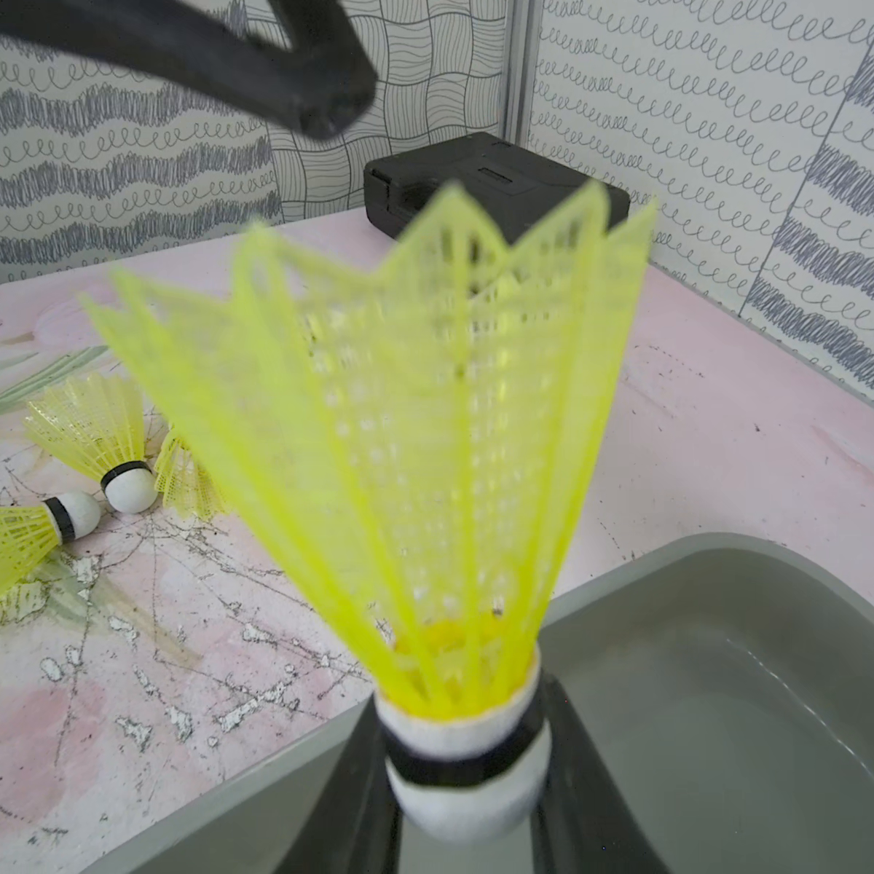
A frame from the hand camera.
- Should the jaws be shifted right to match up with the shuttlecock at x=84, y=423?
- no
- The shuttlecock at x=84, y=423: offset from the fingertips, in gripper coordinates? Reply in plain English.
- It's 9.0 inches to the left, 1.6 inches down and 7.8 inches forward in the gripper's frame.
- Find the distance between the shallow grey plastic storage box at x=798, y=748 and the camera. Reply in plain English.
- It's about 8.9 inches away.
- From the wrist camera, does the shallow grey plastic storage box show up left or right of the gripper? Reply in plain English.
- Confirmed: right.
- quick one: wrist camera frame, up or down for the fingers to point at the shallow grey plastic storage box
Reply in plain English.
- Down, toward the shallow grey plastic storage box.
